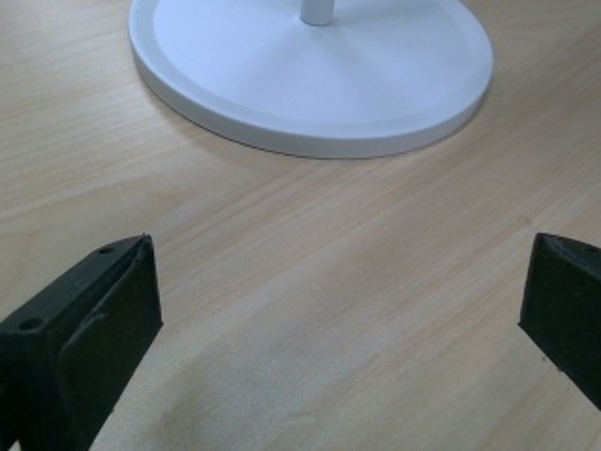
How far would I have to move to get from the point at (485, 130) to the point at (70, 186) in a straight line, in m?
About 0.200m, straight-line.
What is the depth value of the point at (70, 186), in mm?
Its depth is about 166mm.
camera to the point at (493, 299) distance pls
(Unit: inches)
I'd estimate 6.1in.
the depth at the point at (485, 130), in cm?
Roughly 21.3cm from the viewpoint.
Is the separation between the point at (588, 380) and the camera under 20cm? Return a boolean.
true
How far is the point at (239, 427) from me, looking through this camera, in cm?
That's 12.1cm.
